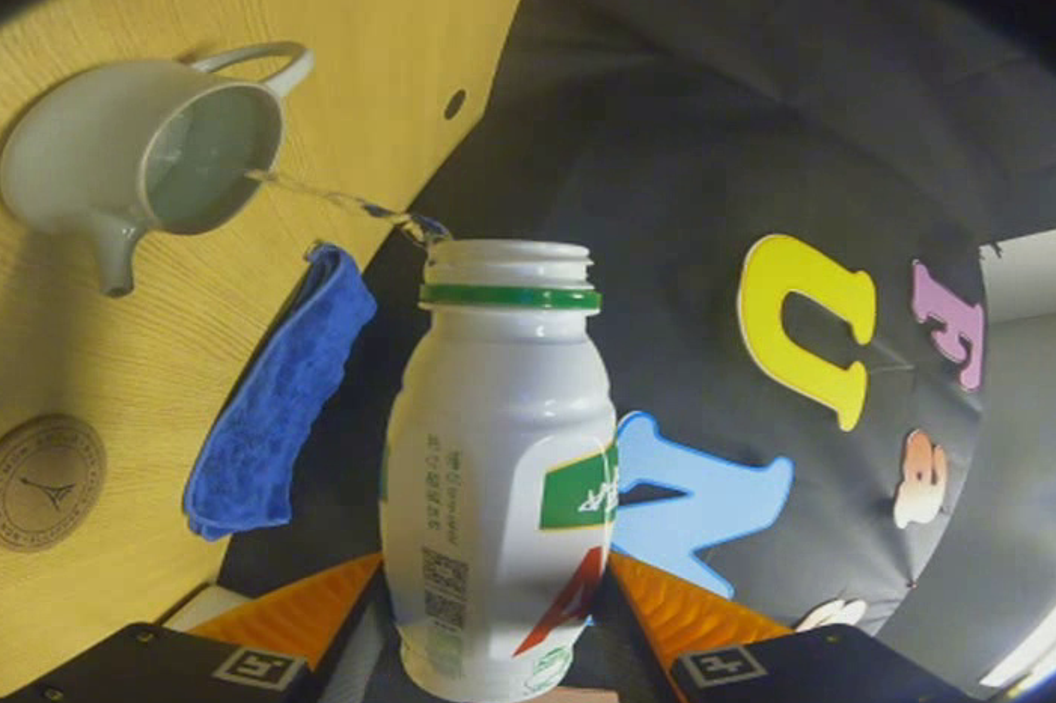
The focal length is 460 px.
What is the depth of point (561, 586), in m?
0.105
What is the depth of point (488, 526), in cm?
9.5
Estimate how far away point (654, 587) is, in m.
0.113
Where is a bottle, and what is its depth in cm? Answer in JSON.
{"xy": [502, 453], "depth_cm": 9.0}
